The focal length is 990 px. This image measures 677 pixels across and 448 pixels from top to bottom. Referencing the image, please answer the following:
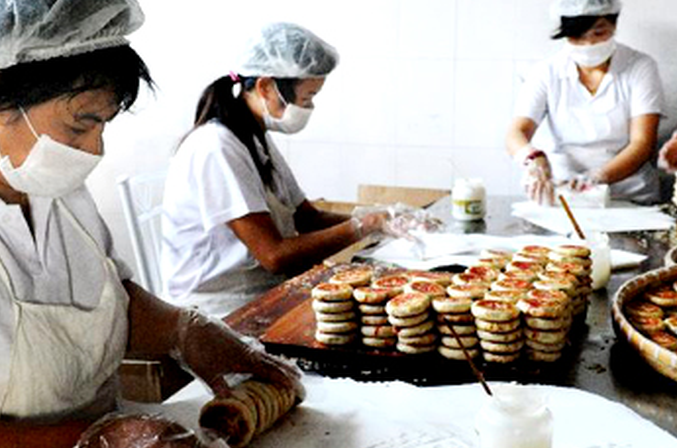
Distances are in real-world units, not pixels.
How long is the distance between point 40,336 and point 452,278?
107 centimetres

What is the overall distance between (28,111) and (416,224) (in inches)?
77.6

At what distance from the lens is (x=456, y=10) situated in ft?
18.3

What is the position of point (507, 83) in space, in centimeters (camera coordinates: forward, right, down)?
(559, 96, -80)

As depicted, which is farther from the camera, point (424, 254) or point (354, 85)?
point (354, 85)

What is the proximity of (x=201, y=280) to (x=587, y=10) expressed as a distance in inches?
93.5

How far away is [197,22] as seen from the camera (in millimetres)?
6058

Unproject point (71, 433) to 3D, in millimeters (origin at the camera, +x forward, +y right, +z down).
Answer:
(1924, -506, 398)

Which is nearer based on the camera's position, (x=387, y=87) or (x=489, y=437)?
(x=489, y=437)

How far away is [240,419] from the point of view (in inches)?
78.9

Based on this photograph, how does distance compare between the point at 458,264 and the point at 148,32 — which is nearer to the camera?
the point at 458,264

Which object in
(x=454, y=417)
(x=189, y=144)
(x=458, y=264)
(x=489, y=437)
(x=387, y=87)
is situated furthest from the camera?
(x=387, y=87)

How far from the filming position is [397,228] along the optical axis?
12.3 feet

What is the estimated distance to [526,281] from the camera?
8.63 feet

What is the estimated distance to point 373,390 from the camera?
232 centimetres

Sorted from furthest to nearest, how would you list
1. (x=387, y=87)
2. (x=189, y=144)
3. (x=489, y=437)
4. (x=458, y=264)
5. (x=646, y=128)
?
(x=387, y=87), (x=646, y=128), (x=189, y=144), (x=458, y=264), (x=489, y=437)

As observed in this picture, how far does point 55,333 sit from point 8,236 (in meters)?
0.23

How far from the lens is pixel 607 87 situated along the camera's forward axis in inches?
198

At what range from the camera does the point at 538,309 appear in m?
2.35

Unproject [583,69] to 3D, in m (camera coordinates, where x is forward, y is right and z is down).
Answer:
(5.12, 1.28, -0.81)

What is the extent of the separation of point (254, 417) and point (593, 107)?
3536mm

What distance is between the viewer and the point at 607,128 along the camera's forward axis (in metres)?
5.07

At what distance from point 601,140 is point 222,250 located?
7.37 feet
